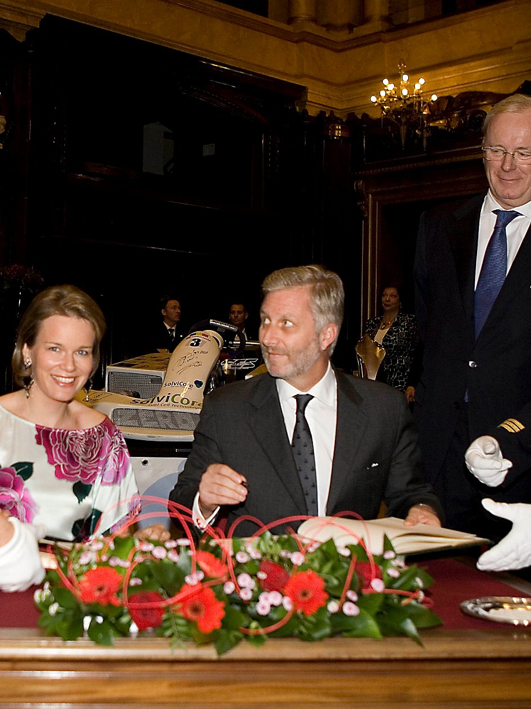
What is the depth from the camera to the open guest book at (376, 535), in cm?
175.9
